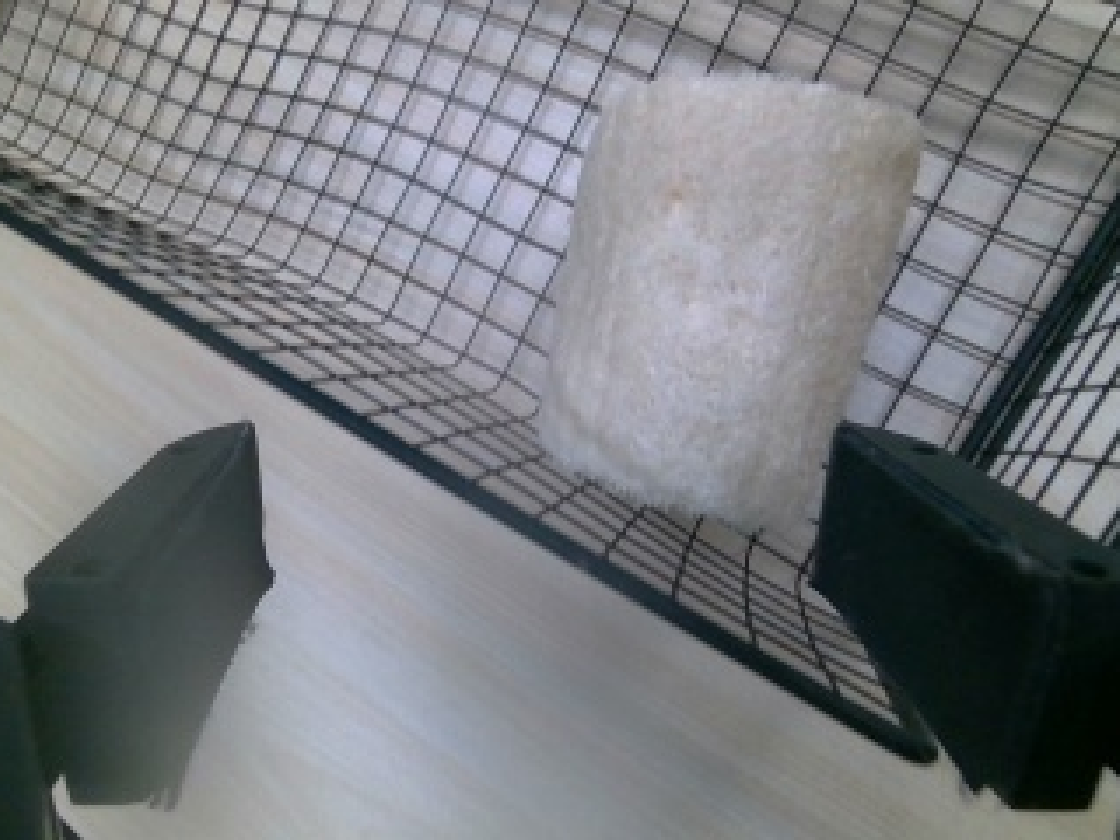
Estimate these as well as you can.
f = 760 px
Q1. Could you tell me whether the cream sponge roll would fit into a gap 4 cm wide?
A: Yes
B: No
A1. B

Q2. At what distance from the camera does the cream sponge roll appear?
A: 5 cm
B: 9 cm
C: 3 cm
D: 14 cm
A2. D

